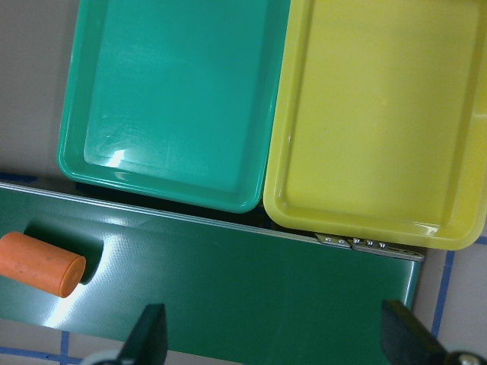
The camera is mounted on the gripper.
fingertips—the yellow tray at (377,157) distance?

32.9 centimetres.

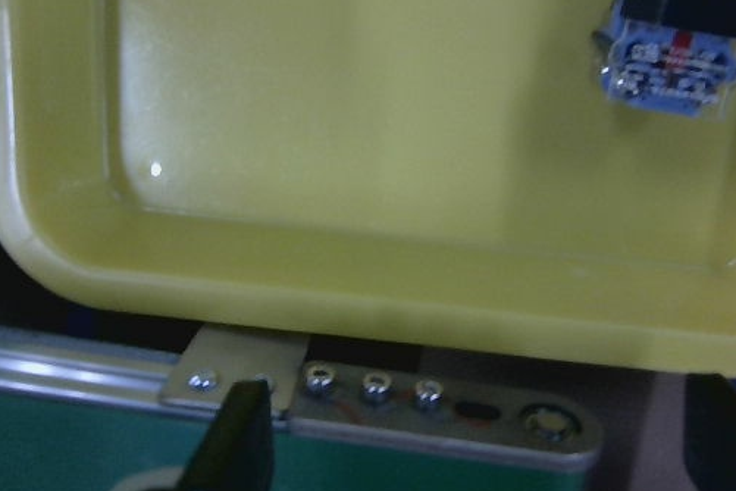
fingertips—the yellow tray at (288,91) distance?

11.8 centimetres.

